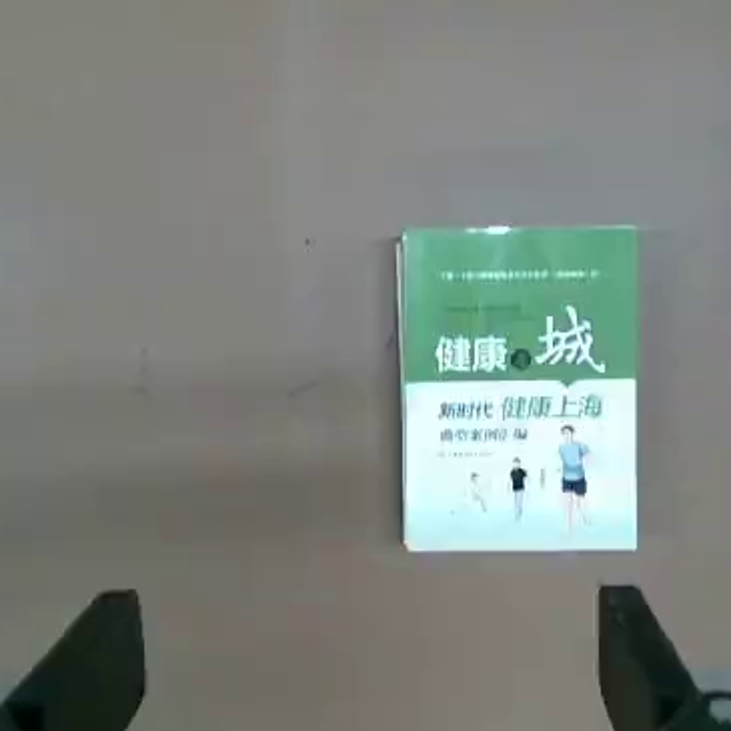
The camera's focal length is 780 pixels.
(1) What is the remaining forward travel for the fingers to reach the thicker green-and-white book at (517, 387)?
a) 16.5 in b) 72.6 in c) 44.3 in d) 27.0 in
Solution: a)
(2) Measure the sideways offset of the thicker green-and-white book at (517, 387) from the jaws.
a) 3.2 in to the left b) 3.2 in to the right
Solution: b)
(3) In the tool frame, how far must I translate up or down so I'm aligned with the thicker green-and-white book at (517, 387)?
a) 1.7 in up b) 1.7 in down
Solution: b)
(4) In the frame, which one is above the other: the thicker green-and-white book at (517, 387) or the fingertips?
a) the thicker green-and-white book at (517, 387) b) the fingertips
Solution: a)
